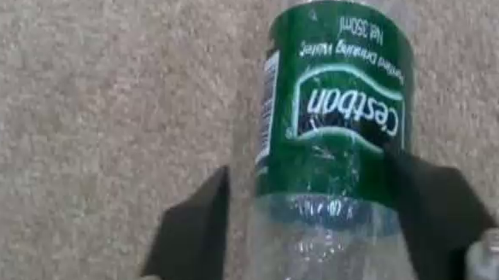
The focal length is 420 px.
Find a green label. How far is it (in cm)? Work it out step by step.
Pixel: (338, 84)
Edges: (264, 95), (410, 108)
Span in pixels = √((410 - 264)² + (108 - 95)²) = 147 px
Physical span ≈ 4.6 cm
Distance from the camera = focal length × physical span / span in pixels = 420 × 4.6 / 147 = 13.1 cm
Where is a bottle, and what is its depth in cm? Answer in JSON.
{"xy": [326, 272], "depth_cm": 11.4}
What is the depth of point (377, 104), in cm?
12.4
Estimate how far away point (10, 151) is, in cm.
19.5
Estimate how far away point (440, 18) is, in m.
0.21
